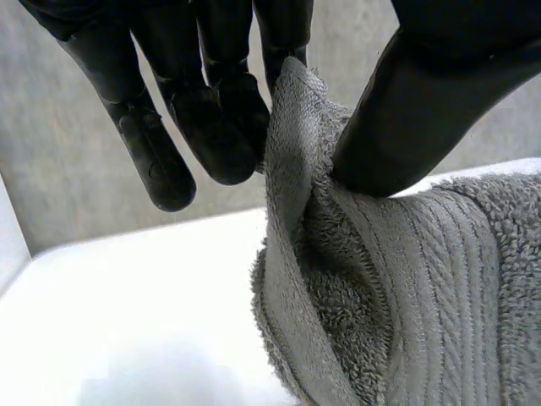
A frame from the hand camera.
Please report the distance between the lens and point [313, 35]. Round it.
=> 25 in
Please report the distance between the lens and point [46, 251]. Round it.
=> 23 in
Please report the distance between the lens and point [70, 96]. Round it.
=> 21 in
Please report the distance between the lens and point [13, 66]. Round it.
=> 20 in
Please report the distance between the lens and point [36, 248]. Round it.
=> 23 in
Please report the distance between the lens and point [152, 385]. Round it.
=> 12 in
